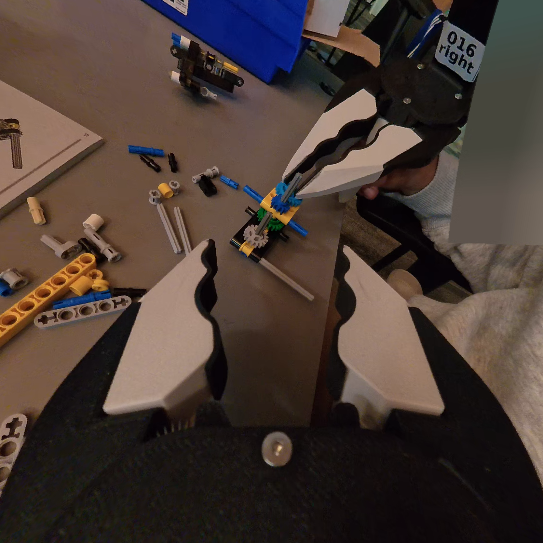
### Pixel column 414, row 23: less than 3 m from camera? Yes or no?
yes

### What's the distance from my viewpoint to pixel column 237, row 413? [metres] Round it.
0.14 m or so.

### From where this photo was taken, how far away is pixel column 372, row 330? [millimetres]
About 80 mm.

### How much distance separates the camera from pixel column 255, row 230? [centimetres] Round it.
About 18 cm from the camera.

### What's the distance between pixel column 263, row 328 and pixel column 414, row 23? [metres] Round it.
Straight line: 2.54 m.

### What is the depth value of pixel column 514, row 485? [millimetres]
Maybe 47 mm.

